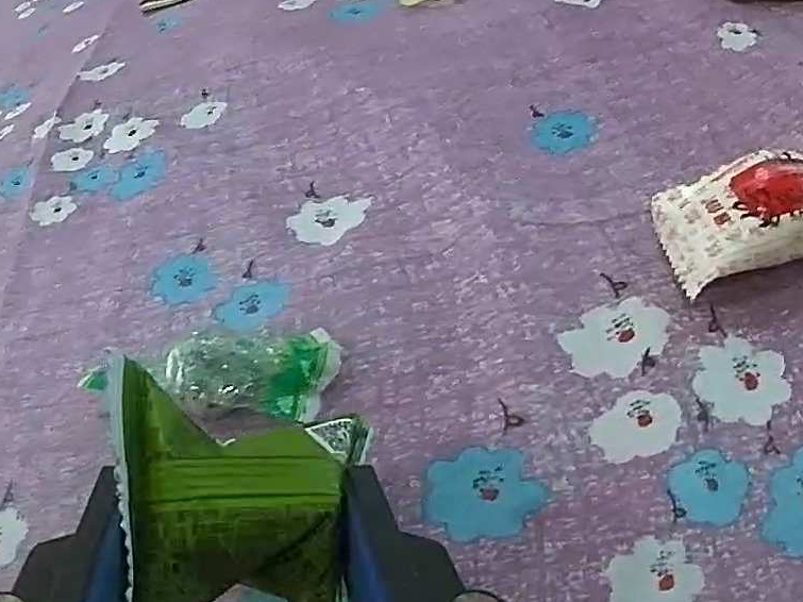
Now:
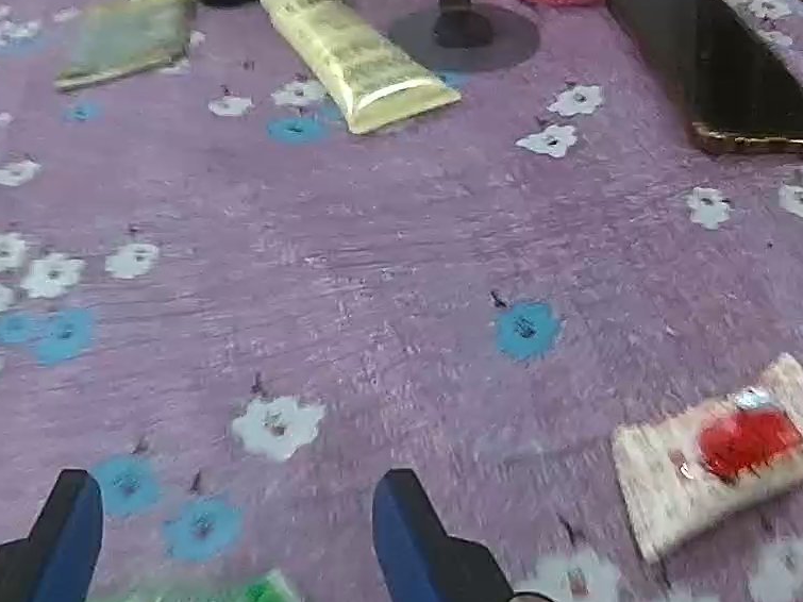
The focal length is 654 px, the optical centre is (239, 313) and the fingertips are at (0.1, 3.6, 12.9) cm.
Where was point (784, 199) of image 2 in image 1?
out of view
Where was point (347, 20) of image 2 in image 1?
out of view
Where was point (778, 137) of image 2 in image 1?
out of view
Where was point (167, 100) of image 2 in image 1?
[240, 5]
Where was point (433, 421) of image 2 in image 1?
[471, 193]
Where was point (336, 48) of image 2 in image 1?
out of view
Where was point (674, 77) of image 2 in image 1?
out of view
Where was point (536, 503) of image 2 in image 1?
[577, 264]
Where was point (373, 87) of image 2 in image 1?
out of view
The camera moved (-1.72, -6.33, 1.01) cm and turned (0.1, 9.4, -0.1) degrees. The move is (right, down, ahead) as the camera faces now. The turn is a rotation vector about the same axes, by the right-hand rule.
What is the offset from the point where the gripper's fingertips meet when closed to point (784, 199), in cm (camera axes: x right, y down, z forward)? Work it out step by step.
Same point in image 1: out of view, so can't triangulate
Estimated depth ≈ 18.4 cm
Right of the camera ≈ 21.0 cm
Down from the camera ≈ -4.4 cm
From the fingertips = (right, down, depth) − fingertips = (21.0, -4.4, 18.4) − (0.1, 3.6, 12.9) = (20.9, -8.0, 5.5) cm
Would closing now pinch that exact spot? no
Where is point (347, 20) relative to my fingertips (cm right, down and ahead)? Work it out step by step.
Same point in image 1: out of view, so can't triangulate
Estimated depth ≈ 30.3 cm
Right of the camera ≈ 5.4 cm
Down from the camera ≈ -14.7 cm
From the fingertips = (right, down, depth) − fingertips = (5.4, -14.7, 30.3) − (0.1, 3.6, 12.9) = (5.3, -18.3, 17.4) cm
Would closing now pinch that exact spot? no
